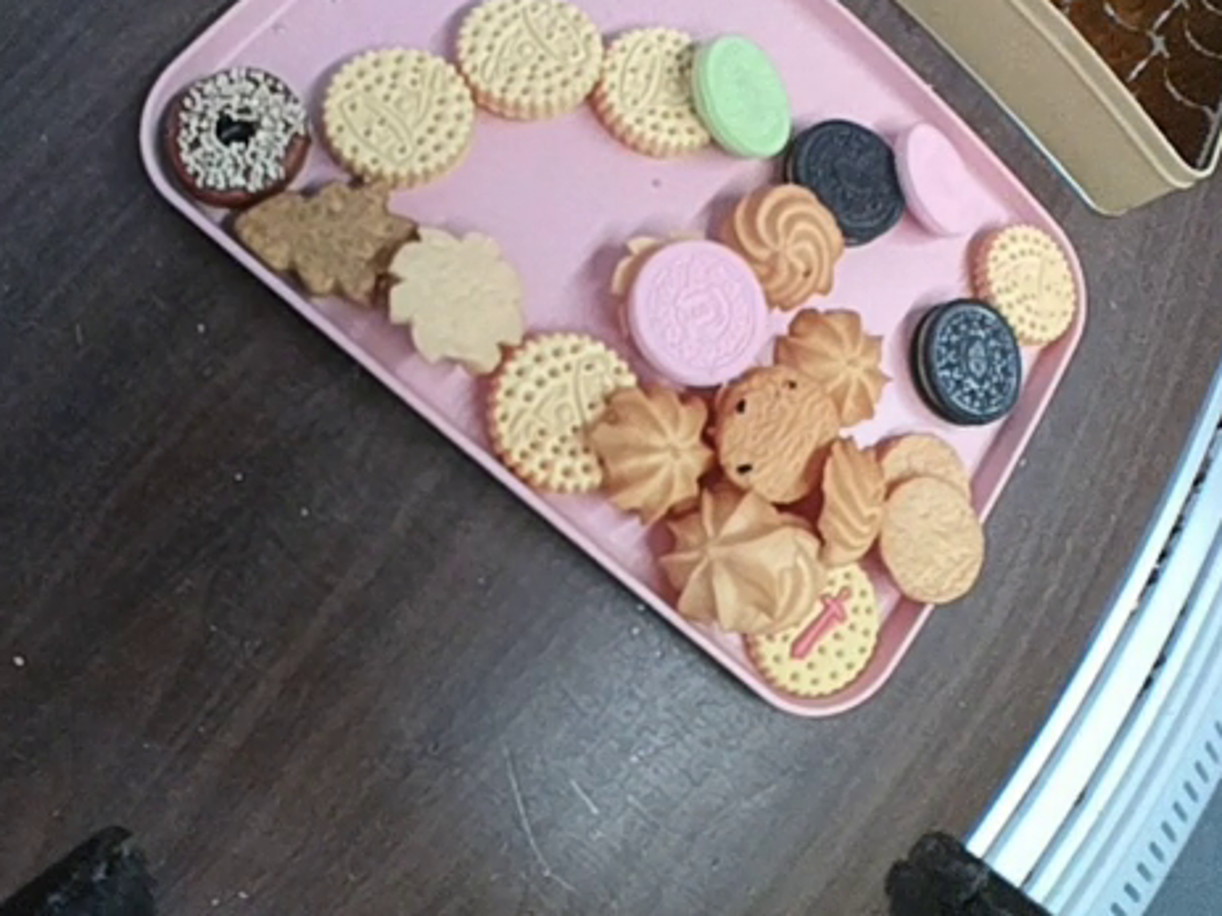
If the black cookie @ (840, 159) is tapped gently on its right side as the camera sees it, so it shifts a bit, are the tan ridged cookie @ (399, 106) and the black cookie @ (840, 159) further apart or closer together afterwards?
closer together
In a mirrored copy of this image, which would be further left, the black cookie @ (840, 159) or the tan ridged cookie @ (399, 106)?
the black cookie
